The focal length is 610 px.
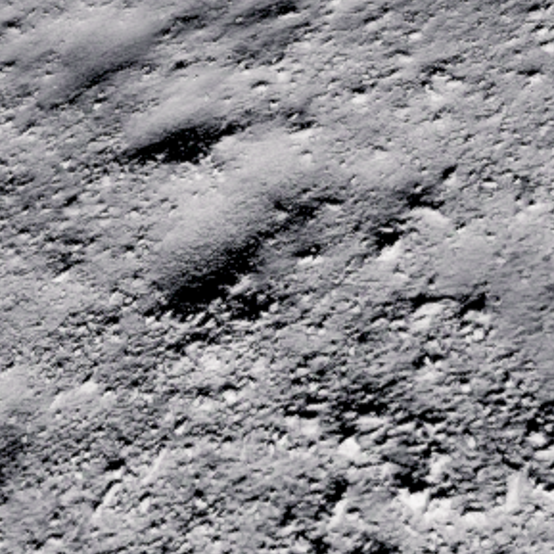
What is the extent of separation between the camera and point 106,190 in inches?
142

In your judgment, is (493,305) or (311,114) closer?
(493,305)

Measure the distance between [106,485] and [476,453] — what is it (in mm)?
1492

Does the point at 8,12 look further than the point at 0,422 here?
Yes

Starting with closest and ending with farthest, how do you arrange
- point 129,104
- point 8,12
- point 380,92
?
point 380,92 → point 129,104 → point 8,12

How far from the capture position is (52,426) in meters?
2.86

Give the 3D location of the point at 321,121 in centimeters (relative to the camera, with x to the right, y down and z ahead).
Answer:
(25, -86, 332)

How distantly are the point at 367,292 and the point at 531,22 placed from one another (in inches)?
71.9

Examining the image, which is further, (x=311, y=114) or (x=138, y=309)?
(x=311, y=114)

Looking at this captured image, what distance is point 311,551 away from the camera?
2.22 metres

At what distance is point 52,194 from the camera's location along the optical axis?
12.3 ft

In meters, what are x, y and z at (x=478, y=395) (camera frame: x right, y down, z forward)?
(0.75, 0.44, 2.30)

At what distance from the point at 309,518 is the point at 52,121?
317 centimetres

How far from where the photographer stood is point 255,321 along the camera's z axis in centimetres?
279

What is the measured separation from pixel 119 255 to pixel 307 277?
1.09 meters

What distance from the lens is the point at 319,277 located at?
2800 millimetres

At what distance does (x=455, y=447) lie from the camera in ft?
7.32

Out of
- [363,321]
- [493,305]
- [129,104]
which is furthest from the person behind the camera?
[129,104]

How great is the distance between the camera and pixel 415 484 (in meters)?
2.21

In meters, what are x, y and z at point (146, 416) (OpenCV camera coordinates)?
(-0.56, 0.60, 2.72)

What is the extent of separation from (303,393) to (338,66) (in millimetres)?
1997

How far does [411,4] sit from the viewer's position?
3609mm

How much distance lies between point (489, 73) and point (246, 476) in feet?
7.56
